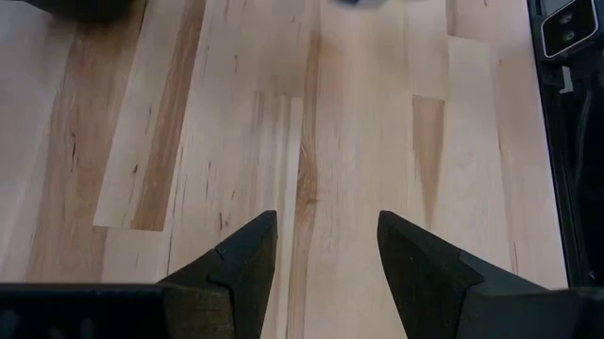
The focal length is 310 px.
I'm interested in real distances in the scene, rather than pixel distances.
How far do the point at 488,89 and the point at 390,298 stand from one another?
211 mm

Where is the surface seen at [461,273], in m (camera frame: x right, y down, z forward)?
(0.033, 0.021, 0.063)

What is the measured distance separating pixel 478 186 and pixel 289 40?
202 millimetres

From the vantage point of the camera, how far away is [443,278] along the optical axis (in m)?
0.066

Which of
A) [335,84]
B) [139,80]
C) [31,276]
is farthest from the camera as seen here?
[335,84]

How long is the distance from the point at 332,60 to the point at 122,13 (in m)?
0.170

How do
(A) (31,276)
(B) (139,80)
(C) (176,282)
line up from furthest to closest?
(B) (139,80), (A) (31,276), (C) (176,282)

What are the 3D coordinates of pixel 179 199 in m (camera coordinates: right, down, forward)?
(-0.086, 0.019, 0.211)

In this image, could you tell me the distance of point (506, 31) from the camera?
1.001 ft

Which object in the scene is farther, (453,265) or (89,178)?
(89,178)

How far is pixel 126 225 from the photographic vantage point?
0.202 m

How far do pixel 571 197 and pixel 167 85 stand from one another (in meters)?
0.353

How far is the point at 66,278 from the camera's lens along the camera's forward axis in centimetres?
18.8

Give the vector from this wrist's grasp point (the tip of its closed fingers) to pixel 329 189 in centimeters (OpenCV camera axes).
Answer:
(0.9, -0.6, 12.3)

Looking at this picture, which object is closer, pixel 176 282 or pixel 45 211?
pixel 176 282

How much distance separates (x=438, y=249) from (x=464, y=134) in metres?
0.225

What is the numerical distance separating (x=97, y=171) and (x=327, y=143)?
0.537 ft

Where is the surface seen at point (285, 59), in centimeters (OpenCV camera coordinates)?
(-1.5, -9.3, 25.2)

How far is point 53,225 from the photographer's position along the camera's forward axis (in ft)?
0.636

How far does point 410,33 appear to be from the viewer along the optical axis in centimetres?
28.2

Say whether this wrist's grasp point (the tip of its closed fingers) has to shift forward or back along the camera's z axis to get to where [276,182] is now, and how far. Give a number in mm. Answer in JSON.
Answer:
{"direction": "forward", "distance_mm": 117}

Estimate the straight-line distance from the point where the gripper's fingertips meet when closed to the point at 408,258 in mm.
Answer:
33

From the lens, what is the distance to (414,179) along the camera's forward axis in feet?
0.810

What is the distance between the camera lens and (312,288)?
8.37 inches

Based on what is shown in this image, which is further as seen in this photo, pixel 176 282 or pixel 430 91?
pixel 430 91

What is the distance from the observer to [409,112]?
26.1 cm

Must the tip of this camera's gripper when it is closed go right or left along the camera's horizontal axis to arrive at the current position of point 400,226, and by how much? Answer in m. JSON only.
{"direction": "right", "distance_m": 0.019}
